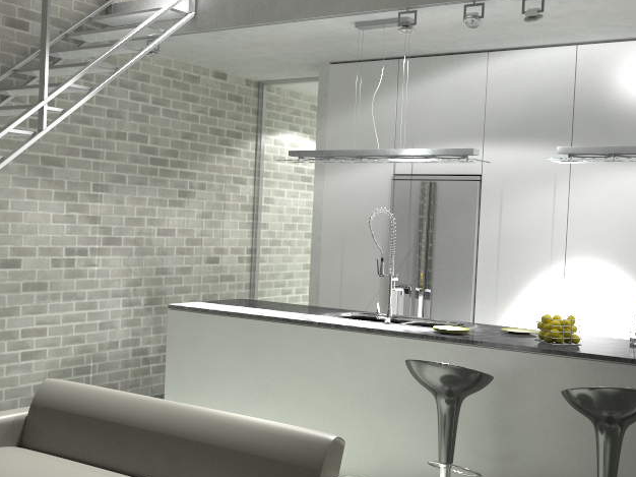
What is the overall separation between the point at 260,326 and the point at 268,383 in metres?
0.38

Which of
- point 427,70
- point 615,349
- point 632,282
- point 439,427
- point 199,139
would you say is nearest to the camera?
point 439,427

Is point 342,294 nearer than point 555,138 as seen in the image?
No

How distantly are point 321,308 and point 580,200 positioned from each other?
2049 mm

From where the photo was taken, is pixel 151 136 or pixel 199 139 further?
pixel 199 139

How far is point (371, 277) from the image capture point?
7.65 meters

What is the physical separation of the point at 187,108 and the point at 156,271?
151 cm

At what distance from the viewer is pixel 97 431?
4.33m

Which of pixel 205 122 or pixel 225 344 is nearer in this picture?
pixel 225 344

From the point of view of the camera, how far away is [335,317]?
19.6 ft

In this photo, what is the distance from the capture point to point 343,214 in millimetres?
7795

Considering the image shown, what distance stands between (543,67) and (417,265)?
1790 mm

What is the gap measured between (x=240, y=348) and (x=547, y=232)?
2.52 meters

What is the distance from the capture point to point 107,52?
598 centimetres

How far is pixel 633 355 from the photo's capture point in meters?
4.85

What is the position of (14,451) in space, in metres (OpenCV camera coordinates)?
(-1.51, 1.06, 4.38)

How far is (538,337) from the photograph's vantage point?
17.4 ft

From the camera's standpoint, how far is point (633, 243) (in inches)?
259

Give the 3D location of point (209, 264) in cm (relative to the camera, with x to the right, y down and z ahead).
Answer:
(-103, 25, 851)

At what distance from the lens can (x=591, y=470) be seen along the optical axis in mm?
4823

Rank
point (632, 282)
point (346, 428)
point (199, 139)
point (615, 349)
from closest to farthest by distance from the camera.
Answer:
point (615, 349)
point (346, 428)
point (632, 282)
point (199, 139)

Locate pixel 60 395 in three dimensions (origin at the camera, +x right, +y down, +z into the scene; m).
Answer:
(-1.33, 0.81, 4.55)

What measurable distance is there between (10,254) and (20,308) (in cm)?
42
